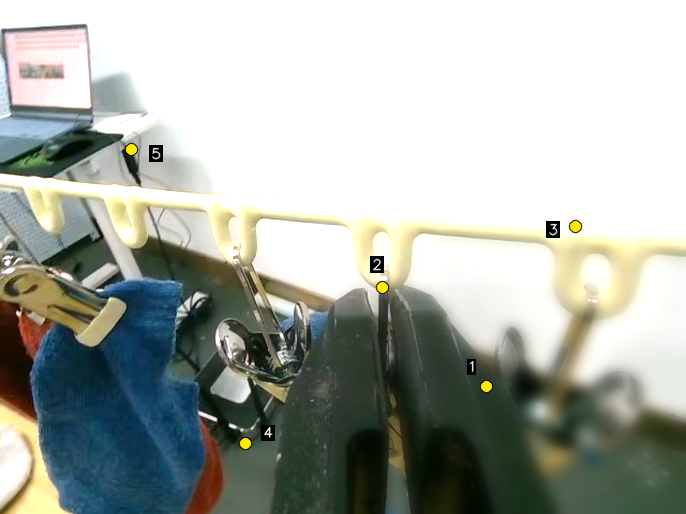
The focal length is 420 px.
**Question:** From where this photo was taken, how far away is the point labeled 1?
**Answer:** 6.6 centimetres.

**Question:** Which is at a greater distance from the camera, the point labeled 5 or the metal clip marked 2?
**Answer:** The point labeled 5.

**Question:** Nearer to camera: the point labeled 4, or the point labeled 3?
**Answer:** The point labeled 3.

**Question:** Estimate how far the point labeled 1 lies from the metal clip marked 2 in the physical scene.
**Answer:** 4.0 centimetres.

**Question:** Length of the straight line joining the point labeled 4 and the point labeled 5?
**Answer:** 73.8 centimetres.

